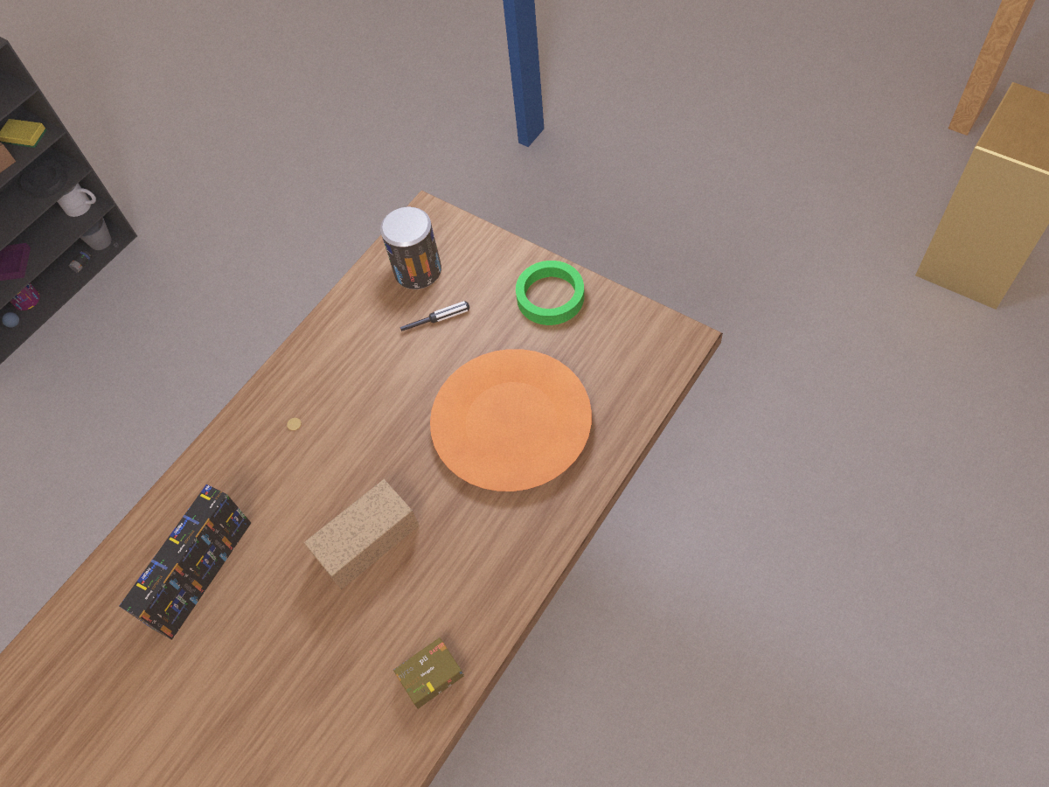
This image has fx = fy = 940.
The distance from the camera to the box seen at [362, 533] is 1.2m.
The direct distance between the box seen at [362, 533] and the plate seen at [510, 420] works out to 0.3m.
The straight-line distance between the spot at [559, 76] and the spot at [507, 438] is 2.0m.
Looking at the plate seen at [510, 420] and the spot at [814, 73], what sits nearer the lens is the plate seen at [510, 420].
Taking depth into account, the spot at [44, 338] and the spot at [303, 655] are 1.9m apart.
